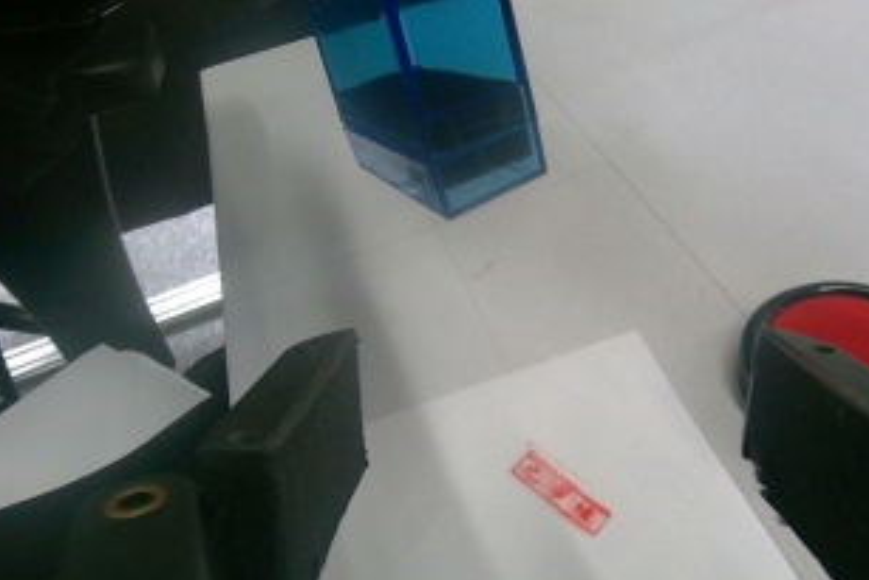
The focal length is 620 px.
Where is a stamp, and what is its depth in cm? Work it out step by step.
Position in the image: (536, 471)
Edge pixels: (521, 460), (600, 524)
Size in pixels = √((600 − 521)² + (524 − 460)²) = 102 px
Actual size ≈ 3.4 cm
Depth = focal length × actual size ÷ size in pixels = 620 × 3.4 ÷ 102 = 20.7 cm
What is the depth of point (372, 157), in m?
0.121
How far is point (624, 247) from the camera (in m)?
0.267
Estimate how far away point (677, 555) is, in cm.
18.3
